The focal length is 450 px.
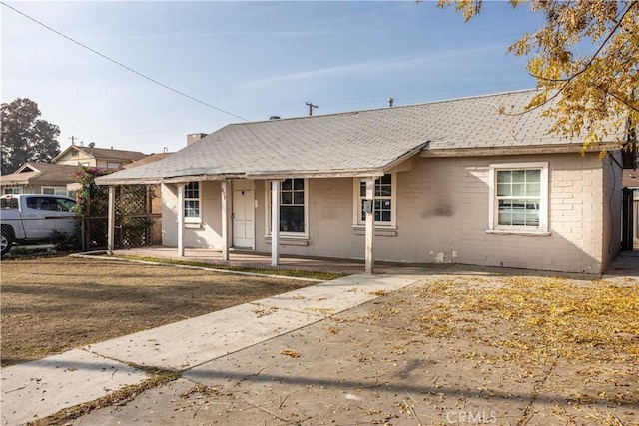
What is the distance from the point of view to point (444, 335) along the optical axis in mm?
5633

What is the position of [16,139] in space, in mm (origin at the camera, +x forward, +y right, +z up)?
(59500, -40355, 9773)

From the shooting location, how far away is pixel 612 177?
12312mm

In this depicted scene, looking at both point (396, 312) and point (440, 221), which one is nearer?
point (396, 312)

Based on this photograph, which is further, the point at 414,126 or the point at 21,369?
the point at 414,126

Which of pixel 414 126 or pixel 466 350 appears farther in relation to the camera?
pixel 414 126

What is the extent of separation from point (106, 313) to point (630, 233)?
55.2 ft

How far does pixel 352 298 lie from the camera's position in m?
7.85

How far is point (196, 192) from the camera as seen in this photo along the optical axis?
16.4 metres

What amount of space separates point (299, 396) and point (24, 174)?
36.7 m

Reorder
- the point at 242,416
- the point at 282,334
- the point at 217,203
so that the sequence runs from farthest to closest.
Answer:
the point at 217,203
the point at 282,334
the point at 242,416

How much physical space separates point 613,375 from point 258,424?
3.38 m

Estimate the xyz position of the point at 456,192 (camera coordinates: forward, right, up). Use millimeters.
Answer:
(11430, 3512, 524)

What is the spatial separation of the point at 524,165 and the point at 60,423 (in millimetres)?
10233

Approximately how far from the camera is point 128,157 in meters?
43.7

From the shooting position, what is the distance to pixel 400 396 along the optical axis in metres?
3.87

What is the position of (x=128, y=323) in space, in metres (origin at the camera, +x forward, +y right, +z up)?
(6.42, -2.75, -1.59)

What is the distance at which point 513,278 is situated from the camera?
9539mm

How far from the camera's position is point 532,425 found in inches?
132

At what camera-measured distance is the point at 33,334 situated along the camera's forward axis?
19.3 ft

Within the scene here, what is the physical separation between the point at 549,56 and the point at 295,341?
514cm

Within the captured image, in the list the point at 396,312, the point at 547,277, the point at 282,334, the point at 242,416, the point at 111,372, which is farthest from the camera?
the point at 547,277

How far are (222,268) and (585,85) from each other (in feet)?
28.9
